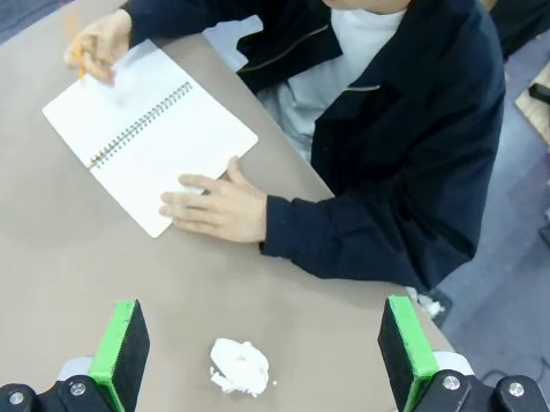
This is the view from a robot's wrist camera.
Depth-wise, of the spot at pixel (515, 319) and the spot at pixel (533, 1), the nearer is the spot at pixel (533, 1).
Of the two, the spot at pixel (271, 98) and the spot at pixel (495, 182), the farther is the spot at pixel (495, 182).
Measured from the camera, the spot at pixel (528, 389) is 0.08 m away.
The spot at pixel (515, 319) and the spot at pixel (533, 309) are 0.11 m apart.
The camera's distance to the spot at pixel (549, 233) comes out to 1.68 m.
